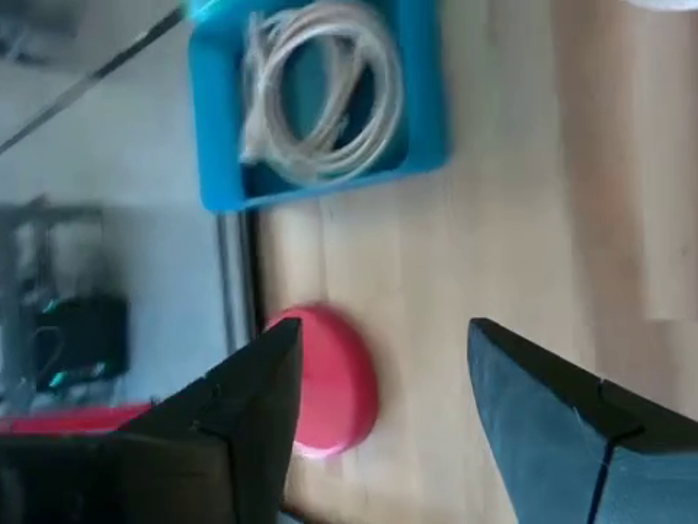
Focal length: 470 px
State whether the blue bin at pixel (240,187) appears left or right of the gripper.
It's left for the blue bin.

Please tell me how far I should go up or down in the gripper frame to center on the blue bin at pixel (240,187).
Move 38 millimetres down.

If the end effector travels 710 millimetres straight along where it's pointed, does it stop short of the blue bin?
nope

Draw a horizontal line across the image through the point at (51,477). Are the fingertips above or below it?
In the image, the fingertips are above the point at (51,477).

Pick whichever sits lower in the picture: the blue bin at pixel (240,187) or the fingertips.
The fingertips are lower in the picture.

